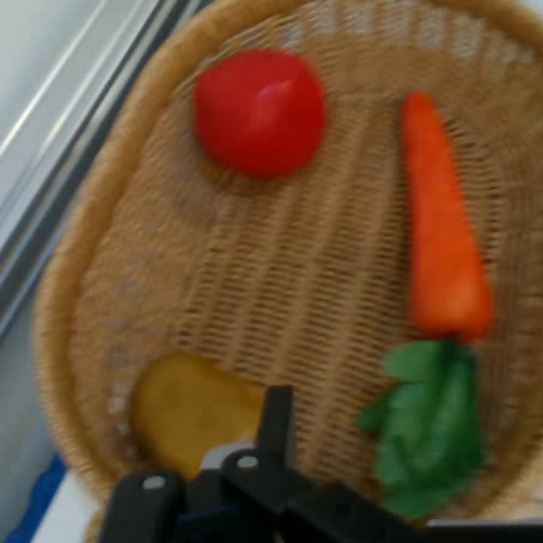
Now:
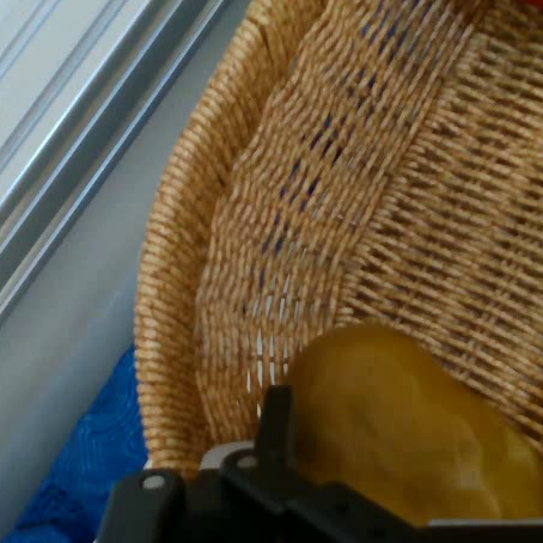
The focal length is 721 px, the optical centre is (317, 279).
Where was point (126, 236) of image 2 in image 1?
[27, 371]
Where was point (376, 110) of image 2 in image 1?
[173, 243]
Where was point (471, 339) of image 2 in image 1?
[247, 361]
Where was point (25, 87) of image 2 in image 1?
out of view
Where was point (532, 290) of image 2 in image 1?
[277, 326]
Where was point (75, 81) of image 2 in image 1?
out of view
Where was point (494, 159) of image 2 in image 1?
[246, 260]
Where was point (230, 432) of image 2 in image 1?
[99, 428]
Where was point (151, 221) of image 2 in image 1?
[39, 311]
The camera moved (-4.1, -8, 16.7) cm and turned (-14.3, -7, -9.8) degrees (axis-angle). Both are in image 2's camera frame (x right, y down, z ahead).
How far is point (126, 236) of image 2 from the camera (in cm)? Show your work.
Match in image 1: (27, 371)
Lens distortion: small
With the camera's turn undone = (27, 371) rotated by (14.3, 7, 9.8) degrees = (128, 149)
Shift in y = 149 - 236 = -87 px
Pixels from centre = 149 - 279 = -130 px
Depth = (focal length * move down - pixels from centre * move ahead) / shift = (721 * (-8) - (-130) * 16.7) / (-87) = (-5768 - (-2171)) / (-87) = -3597 / (-87) = 41.3 cm
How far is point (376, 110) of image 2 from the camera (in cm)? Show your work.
Match in image 1: (173, 243)
Lens distortion: small
With the camera's turn undone = (173, 243) rotated by (14.3, 7, 9.8) degrees = (282, 42)
Shift in x = 282 - 376 = -94 px
Pixels from centre = 282 - 317 = -35 px
Depth = (focal length * move right - pixels from centre * move ahead) / shift = (721 * (-4.1) - (-35) * 16.7) / (-94) = (-2956.1 - (-584.5)) / (-94) = -2371.6 / (-94) = 25.2 cm
